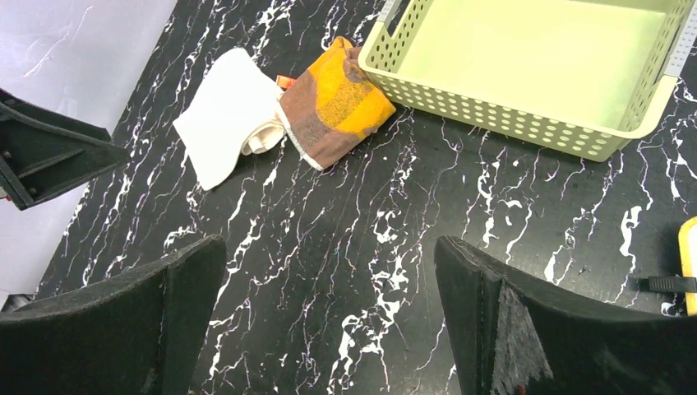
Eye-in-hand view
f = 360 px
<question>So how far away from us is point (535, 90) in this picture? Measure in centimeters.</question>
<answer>approximately 41.7cm</answer>
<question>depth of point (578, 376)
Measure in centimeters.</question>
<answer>approximately 6.3cm</answer>
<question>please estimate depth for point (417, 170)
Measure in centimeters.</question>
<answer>approximately 44.4cm</answer>
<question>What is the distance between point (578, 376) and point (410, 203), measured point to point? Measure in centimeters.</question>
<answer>approximately 37.5cm</answer>
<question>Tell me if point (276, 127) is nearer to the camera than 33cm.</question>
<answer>no</answer>
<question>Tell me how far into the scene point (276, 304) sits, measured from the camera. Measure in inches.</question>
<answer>approximately 18.1in</answer>
